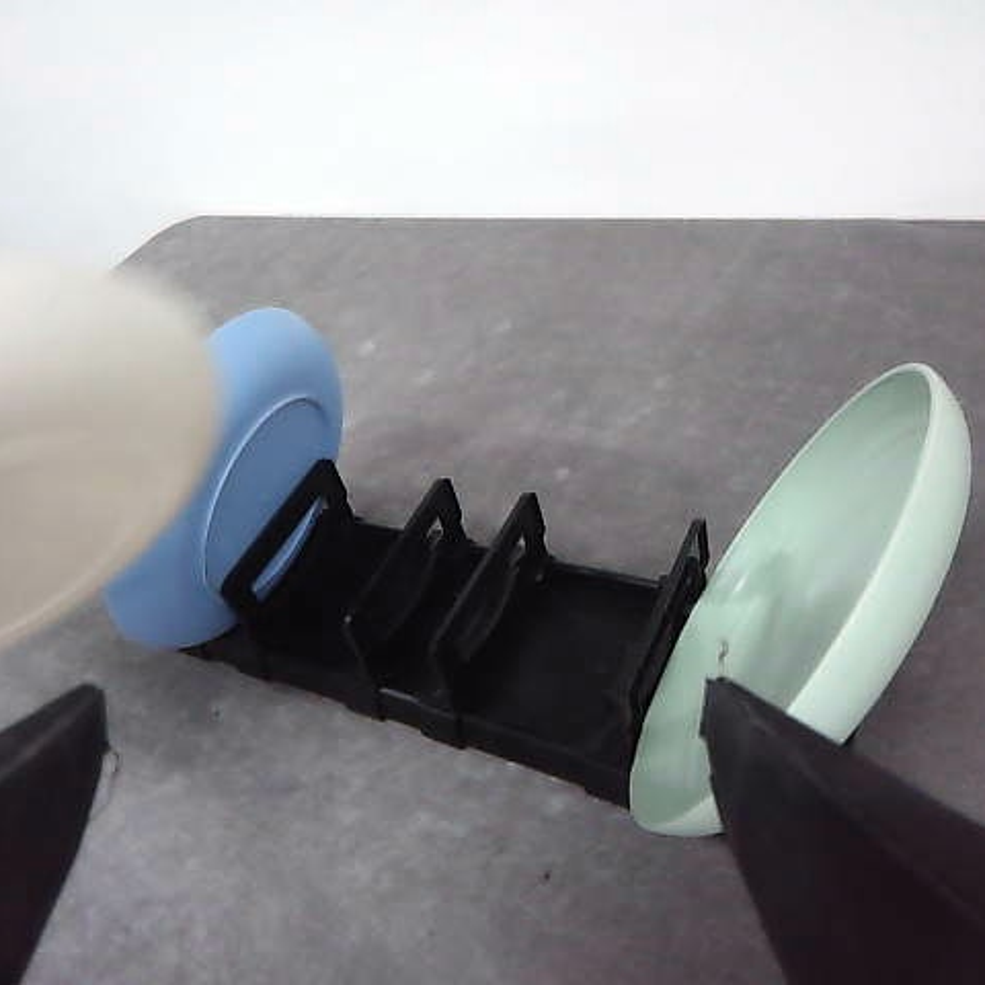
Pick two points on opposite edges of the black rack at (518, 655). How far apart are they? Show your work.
Actual size ≈ 22.4 cm
Opposite edges: (267, 524), (664, 663)
Size in pixels = √((664 - 267)² + (663 - 524)²) = 421 px
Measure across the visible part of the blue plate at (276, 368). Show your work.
Actual size ≈ 18.5 cm
Opposite edges: (171, 644), (303, 322)
Size in pixels = √((303 - 171)² + (644 - 322)²) = 348 px
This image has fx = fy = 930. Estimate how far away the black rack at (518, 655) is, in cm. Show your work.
Distance from the camera = focal length · actual size / size in pixels = 930 · 22.4 / 421 = 49.5 cm
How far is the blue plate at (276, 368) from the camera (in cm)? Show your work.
Distance from the camera = focal length · actual size / size in pixels = 930 · 18.5 / 348 = 49.4 cm
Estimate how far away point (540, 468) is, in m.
0.592
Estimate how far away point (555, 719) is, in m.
0.450
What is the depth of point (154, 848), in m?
0.477
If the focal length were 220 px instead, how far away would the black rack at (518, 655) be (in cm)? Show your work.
Distance from the camera = focal length · actual size / size in pixels = 220 · 22.4 / 421 = 11.7 cm
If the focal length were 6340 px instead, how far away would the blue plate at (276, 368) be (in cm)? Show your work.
Distance from the camera = focal length · actual size / size in pixels = 6340 · 18.5 / 348 = 337.0 cm
